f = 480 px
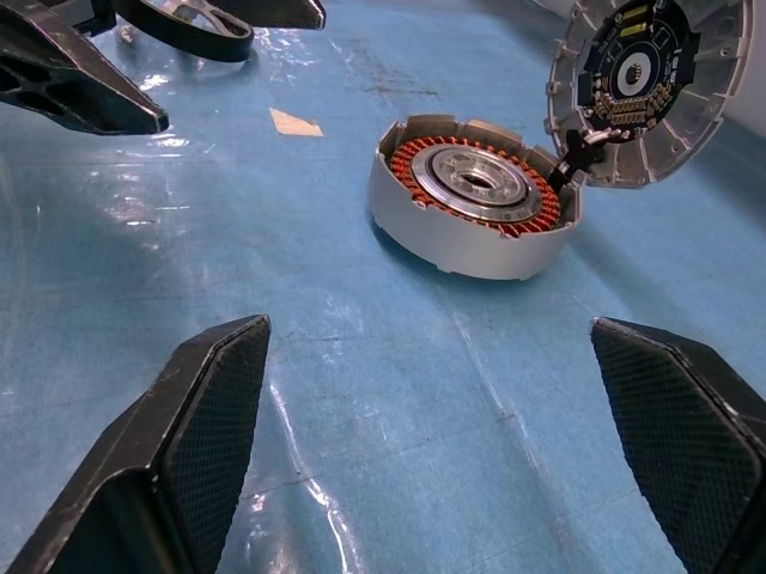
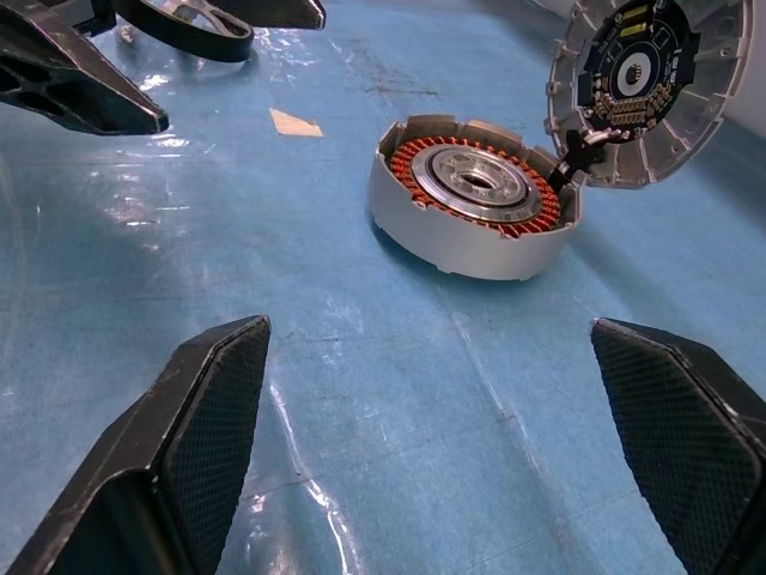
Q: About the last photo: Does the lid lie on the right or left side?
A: Right.
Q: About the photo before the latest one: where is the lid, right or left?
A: Right.
